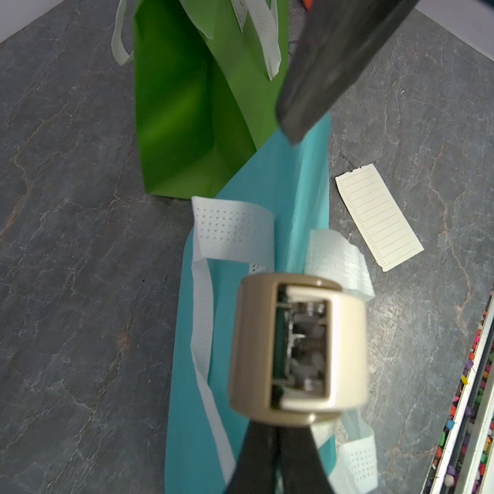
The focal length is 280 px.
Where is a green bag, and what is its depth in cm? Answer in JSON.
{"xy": [206, 89], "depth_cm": 23.1}
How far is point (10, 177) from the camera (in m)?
0.32
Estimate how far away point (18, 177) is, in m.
0.32
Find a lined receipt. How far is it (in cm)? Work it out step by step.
Location: (385, 229)
Edges: (352, 171), (403, 261)
Apparent size = √((403 − 352)² + (261 − 171)²) = 103 px
Physical size ≈ 13.2 cm
Distance from the camera = focal length × physical size / apparent size = 280 × 13.2 / 103 = 35.9 cm
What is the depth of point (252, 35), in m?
0.19
